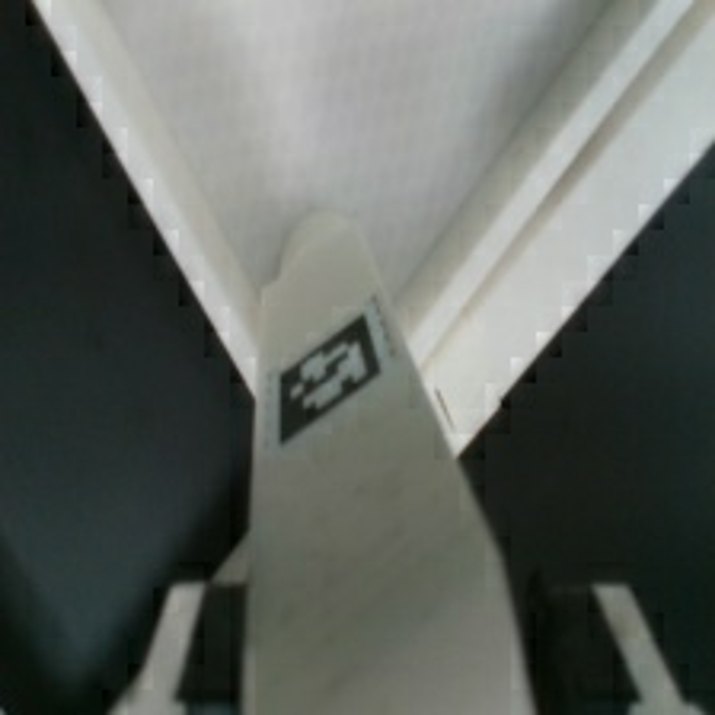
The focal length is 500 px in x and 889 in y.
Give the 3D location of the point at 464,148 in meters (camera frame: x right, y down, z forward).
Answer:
(0.035, -0.040, 0.176)

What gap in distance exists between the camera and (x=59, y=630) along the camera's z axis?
0.661ft

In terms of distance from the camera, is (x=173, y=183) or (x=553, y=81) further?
(x=553, y=81)

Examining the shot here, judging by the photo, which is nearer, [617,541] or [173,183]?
[173,183]

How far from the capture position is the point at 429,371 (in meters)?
0.166

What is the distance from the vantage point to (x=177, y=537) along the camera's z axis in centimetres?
19.8

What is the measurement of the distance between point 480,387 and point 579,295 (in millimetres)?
36

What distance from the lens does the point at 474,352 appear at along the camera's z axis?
0.166 meters

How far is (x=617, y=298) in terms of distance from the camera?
19.5 centimetres

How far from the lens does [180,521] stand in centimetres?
19.7

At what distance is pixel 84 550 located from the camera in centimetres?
19.6

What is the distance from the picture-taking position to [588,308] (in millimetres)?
195

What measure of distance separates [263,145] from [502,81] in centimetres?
8.2

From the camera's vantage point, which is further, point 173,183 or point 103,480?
point 103,480

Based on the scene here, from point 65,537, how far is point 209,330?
0.074 meters

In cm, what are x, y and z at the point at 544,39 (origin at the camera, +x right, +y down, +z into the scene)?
(6.1, -5.9, 17.1)

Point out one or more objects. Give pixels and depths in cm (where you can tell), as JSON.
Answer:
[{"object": "leg", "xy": [336, 480]}, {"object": "panel", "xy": [352, 97], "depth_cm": 16.9}]

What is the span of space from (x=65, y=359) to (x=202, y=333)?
0.048 m
